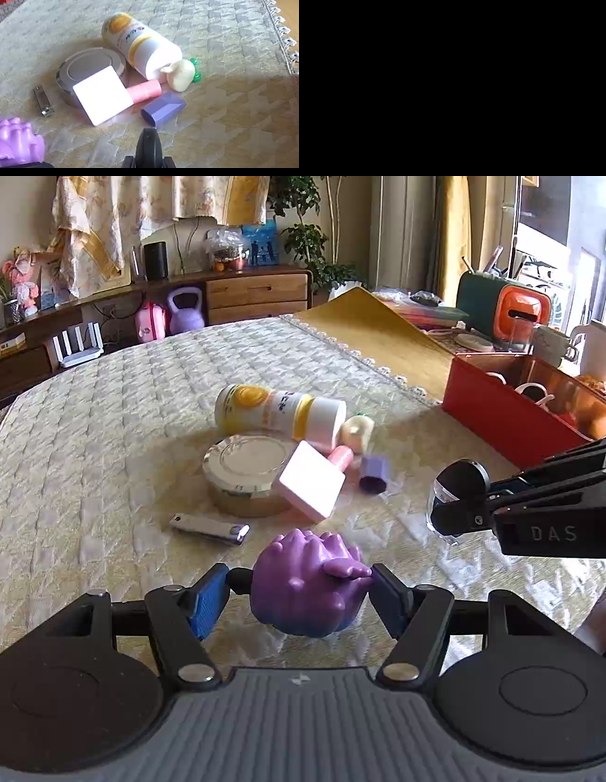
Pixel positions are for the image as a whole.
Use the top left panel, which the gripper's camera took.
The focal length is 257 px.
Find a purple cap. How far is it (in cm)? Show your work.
Pixel: (163, 108)
Edges: (146, 122), (178, 95)
Span in the image = √((178 − 146)² + (122 − 95)²) = 42 px
True span ≈ 3.9 cm
Distance from the camera = focal length × true span ÷ span in the image = 257 × 3.9 ÷ 42 = 23.9 cm
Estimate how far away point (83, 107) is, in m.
0.22
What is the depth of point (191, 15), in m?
0.37
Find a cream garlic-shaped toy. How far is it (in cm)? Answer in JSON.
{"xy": [180, 74], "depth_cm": 23.7}
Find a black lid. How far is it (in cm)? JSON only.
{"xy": [148, 158], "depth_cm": 12.1}
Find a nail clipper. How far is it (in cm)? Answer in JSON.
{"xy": [43, 101], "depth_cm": 25.5}
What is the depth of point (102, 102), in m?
0.23
